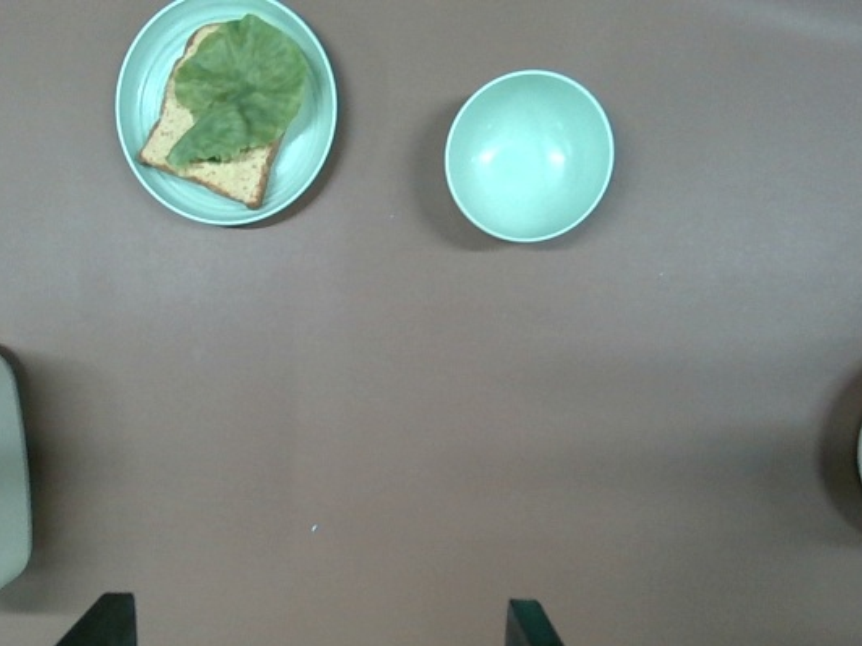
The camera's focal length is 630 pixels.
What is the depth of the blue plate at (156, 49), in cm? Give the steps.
Real span ≈ 19.7 cm
Edge pixels: (115, 112), (336, 112)
Span in the image = 336 − 115 = 221 px
Distance = focal length × real span / span in the image = 630 × 19.7 / 221 = 56.2 cm
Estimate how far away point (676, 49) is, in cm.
53.6
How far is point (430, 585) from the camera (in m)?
0.626
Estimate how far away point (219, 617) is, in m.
0.648
